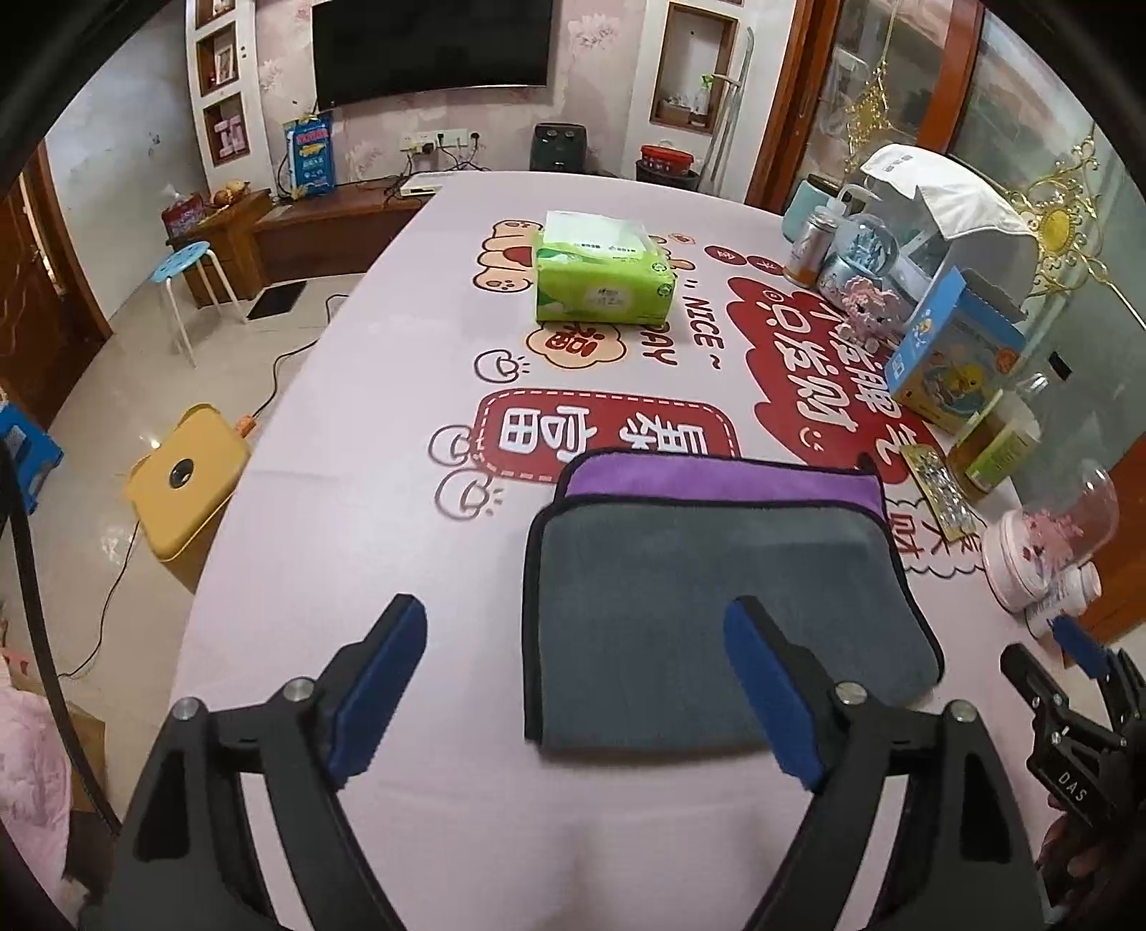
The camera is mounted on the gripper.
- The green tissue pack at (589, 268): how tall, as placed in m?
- 0.08 m
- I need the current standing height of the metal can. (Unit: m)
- 0.11 m
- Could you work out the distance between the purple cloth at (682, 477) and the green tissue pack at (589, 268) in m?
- 0.21 m
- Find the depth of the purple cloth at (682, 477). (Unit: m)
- 0.32 m
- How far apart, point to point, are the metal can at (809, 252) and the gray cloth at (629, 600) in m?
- 0.56 m
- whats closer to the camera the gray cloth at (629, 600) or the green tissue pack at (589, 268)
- the gray cloth
